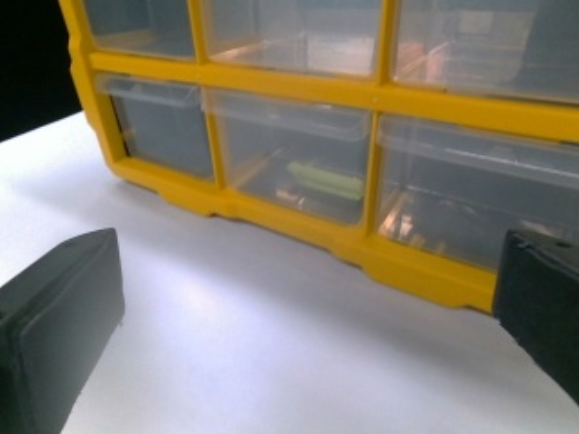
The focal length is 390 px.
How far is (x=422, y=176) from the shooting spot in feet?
0.71

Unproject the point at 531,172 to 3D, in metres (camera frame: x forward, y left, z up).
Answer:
(0.173, -0.104, 0.019)

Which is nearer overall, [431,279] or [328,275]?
[431,279]

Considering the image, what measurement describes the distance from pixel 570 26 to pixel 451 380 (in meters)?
0.16

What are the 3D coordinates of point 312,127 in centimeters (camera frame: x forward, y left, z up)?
(22.2, -1.2, 5.0)

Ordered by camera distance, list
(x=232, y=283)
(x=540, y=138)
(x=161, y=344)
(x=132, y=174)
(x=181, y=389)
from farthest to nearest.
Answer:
1. (x=132, y=174)
2. (x=232, y=283)
3. (x=161, y=344)
4. (x=181, y=389)
5. (x=540, y=138)

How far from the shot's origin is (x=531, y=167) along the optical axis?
0.567ft

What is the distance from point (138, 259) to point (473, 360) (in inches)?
8.66

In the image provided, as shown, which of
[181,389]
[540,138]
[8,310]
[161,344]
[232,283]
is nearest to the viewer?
[8,310]

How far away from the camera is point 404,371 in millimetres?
201

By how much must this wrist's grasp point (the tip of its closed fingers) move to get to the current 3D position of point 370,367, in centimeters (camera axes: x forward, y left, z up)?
(9.0, -3.8, -7.1)

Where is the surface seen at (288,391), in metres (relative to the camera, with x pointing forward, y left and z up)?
(0.194, 0.001, -0.086)

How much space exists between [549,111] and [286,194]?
158mm

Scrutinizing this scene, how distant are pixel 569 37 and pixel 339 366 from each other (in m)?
0.17

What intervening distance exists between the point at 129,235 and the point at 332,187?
16.3 cm

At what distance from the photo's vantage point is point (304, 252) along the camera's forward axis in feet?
0.91

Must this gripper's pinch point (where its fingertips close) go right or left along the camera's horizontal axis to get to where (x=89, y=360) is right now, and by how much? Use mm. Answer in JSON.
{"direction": "left", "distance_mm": 43}

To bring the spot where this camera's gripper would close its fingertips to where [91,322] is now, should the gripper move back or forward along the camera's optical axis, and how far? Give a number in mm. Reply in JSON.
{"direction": "back", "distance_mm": 35}

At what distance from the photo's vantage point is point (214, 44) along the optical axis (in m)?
0.24

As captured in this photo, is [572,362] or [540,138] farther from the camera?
[540,138]

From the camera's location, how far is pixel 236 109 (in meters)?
0.25

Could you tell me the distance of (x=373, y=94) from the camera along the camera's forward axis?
0.654 feet

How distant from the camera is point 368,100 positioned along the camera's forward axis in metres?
0.20

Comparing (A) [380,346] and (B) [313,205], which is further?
(B) [313,205]

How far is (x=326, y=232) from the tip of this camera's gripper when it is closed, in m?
0.15

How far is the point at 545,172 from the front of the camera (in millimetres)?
171

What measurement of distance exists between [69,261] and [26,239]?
0.933 feet
